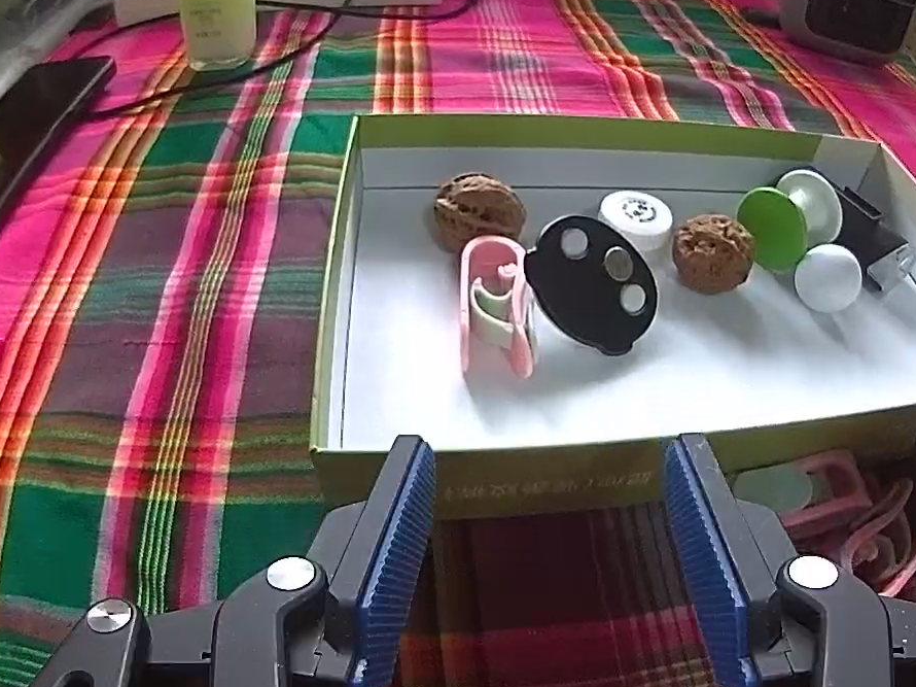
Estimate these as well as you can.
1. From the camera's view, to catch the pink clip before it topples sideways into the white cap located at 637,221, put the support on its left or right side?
right
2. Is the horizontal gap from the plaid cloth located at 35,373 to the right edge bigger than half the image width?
yes
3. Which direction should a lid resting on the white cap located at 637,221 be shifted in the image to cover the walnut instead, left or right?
left
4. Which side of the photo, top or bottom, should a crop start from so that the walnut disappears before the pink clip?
top
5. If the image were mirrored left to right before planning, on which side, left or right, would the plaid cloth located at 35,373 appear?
right
